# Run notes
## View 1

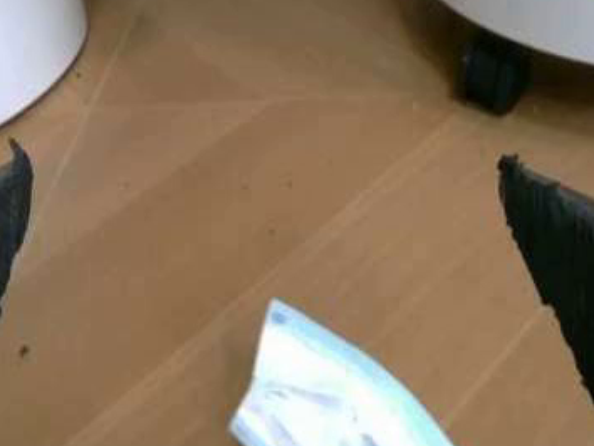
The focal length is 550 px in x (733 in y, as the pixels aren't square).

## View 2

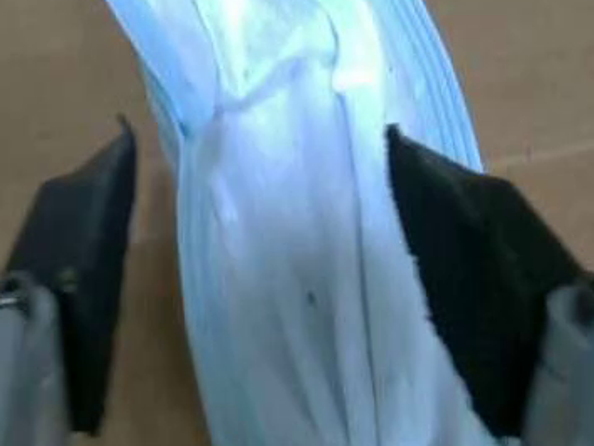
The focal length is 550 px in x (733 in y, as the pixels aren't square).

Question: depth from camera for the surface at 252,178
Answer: 16.0 centimetres

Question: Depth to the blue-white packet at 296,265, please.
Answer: 15.5 centimetres

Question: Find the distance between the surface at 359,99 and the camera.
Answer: 16.8 centimetres

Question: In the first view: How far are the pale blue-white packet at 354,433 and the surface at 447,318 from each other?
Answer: 12.6 centimetres

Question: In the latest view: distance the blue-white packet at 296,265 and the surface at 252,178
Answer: 2.3 centimetres

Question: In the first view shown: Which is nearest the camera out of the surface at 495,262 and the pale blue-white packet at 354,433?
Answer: the pale blue-white packet at 354,433

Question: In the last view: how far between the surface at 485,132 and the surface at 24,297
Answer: 15.7 centimetres

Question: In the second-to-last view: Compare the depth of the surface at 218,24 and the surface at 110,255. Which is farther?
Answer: the surface at 218,24

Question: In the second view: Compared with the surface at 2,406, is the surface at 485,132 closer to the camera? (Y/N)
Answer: N

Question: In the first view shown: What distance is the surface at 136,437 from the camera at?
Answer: 36.4 centimetres

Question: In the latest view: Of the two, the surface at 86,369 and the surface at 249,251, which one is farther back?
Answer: the surface at 249,251

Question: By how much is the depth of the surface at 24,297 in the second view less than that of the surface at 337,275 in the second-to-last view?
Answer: 35.6 centimetres

